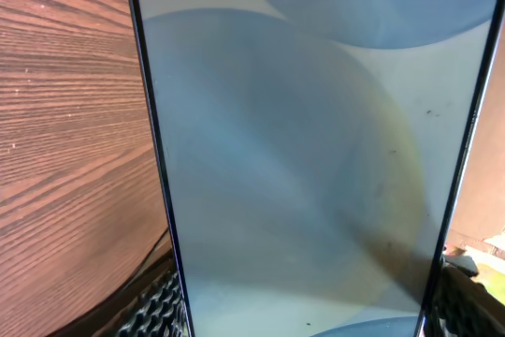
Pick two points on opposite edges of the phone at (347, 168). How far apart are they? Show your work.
Physical size ≈ 7.6 cm
Opposite edges: (159, 168), (462, 168)
Apparent size = 462 − 159 = 303 px
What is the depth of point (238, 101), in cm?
7.0
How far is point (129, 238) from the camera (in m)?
0.364
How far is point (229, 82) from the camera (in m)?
0.069
